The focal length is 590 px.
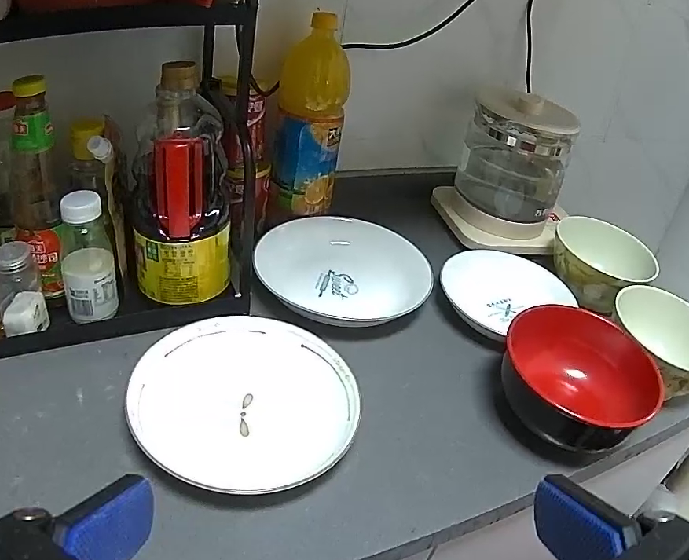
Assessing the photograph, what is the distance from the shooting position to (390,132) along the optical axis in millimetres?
829

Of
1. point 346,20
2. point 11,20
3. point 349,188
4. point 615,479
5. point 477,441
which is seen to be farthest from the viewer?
point 349,188

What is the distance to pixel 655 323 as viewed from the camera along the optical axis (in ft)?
2.165

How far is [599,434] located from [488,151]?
41.2 cm

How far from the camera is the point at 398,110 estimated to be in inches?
31.92

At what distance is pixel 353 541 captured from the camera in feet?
1.373

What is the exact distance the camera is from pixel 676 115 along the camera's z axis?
105.9 centimetres

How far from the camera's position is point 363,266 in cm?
71.1

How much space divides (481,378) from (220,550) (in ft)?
1.050

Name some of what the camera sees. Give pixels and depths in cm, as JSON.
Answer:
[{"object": "rimmed plate", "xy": [243, 406], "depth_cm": 51.2}, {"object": "grey counter", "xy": [38, 445], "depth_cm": 44.0}]

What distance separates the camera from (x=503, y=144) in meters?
0.728

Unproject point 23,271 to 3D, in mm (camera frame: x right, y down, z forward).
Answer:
(-299, -14, 493)

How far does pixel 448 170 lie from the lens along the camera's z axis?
909mm

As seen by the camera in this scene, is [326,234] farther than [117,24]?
Yes

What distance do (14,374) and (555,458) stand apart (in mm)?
527

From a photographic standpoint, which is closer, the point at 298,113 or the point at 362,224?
the point at 298,113

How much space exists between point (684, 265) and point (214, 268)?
1176 millimetres

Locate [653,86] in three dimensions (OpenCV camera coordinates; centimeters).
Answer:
(58.9, -38.7, 98.3)
